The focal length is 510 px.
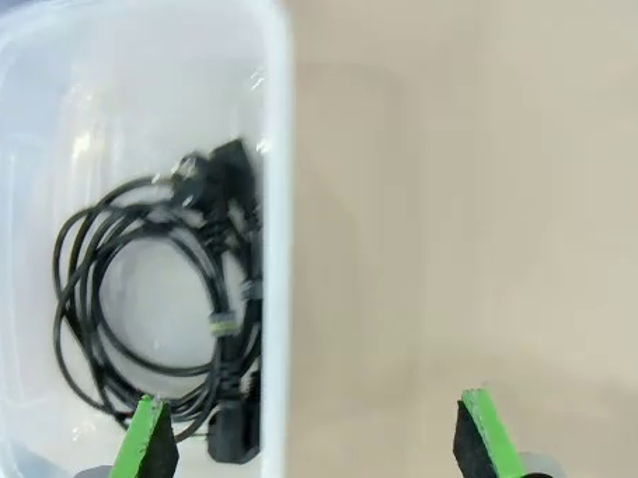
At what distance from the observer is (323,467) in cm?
36.3

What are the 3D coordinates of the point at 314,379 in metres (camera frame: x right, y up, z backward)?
(-0.003, -0.102, -0.362)

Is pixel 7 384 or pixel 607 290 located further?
pixel 607 290

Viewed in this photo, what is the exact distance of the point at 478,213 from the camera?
350 mm

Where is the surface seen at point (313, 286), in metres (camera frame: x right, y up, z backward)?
(-0.004, -0.034, -0.361)

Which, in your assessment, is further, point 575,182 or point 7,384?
point 575,182

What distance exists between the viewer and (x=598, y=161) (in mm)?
341

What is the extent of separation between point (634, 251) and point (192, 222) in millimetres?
326

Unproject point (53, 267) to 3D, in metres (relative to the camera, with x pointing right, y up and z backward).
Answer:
(-0.201, -0.019, -0.350)

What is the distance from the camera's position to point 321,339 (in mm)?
361

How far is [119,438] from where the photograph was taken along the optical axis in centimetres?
36.2

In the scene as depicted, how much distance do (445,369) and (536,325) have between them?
0.248ft

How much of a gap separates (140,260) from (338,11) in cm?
23.4

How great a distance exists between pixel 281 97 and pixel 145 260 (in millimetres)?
175

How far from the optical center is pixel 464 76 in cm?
34.7

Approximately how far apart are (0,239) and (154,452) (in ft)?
0.861

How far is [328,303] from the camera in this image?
360mm

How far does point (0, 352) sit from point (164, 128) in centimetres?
19.9

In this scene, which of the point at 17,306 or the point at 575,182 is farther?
the point at 575,182

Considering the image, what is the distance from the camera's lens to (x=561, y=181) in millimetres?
344

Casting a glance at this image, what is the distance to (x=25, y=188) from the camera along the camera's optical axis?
32.7 centimetres
